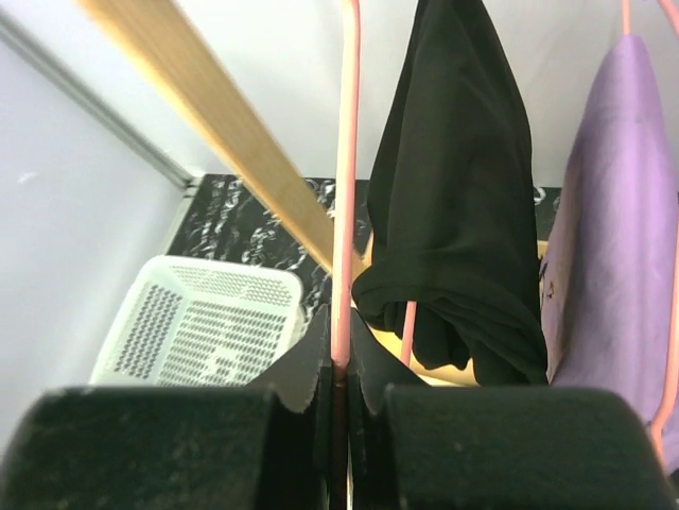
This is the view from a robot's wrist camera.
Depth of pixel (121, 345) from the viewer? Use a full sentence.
In camera coordinates, pixel (121, 345) has a depth of 72.8 cm.
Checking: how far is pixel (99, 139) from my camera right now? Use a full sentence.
Pixel (99, 139) appears at a camera distance of 83.4 cm.
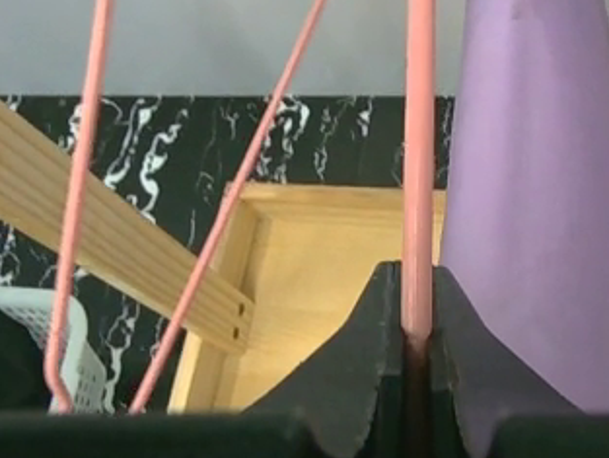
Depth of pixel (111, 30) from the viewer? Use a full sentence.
In camera coordinates, pixel (111, 30) has a depth of 72.9 cm.
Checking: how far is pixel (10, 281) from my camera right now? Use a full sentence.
Pixel (10, 281) appears at a camera distance of 79.6 cm.
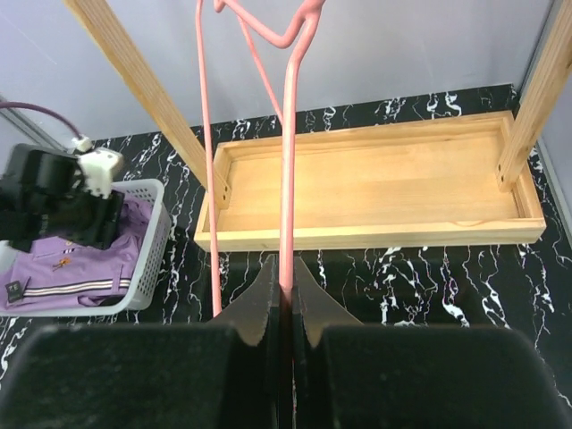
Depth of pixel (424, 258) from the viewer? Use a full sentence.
In camera coordinates, pixel (424, 258) has a depth of 57.0 cm.
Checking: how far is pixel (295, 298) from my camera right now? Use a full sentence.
Pixel (295, 298) appears at a camera distance of 9.6 cm.
